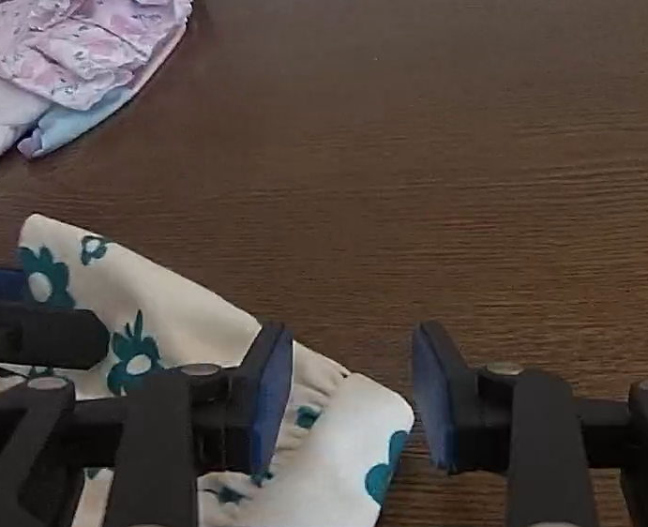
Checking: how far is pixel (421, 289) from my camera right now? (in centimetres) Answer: Approximately 23.8 centimetres.
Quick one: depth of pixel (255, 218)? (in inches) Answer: Approximately 11.6 inches.
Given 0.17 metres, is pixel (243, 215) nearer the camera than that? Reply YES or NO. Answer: NO.
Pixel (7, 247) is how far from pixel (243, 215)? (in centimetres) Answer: Approximately 13.0 centimetres.
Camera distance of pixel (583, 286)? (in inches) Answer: Approximately 8.6 inches.
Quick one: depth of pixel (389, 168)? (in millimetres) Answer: Approximately 300 millimetres.
